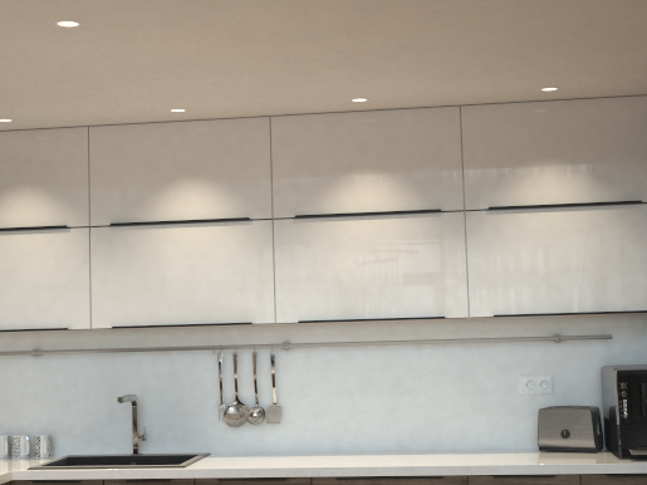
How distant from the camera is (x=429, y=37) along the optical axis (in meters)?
3.80

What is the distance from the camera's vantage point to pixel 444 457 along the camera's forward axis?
4.86m

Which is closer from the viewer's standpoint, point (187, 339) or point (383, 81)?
point (383, 81)

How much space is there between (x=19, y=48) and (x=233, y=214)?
5.05 ft

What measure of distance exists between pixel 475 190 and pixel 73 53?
1.94m

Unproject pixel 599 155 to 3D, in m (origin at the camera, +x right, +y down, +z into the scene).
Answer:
(1.21, -0.38, 4.89)

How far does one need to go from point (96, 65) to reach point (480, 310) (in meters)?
1.98

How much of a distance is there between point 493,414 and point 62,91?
242 centimetres

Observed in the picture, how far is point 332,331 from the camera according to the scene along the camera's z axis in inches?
208

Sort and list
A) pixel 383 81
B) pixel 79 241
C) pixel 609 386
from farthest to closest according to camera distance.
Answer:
1. pixel 79 241
2. pixel 609 386
3. pixel 383 81

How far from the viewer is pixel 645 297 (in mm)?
4824

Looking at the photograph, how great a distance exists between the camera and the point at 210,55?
13.0ft

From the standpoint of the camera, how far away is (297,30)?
12.0 feet

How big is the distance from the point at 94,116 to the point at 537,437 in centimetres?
248

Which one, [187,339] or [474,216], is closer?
[474,216]

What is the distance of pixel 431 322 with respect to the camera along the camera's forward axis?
5235 millimetres

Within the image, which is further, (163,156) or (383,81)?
(163,156)

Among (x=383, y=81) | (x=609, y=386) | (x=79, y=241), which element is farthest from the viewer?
(x=79, y=241)

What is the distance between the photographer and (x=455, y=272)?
16.2 feet

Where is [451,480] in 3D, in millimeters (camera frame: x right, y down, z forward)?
(525, 977, 4598)

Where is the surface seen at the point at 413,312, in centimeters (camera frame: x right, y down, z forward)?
(40, 31, 493)

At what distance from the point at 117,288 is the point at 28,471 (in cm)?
90

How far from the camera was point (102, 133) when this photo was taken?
16.9ft
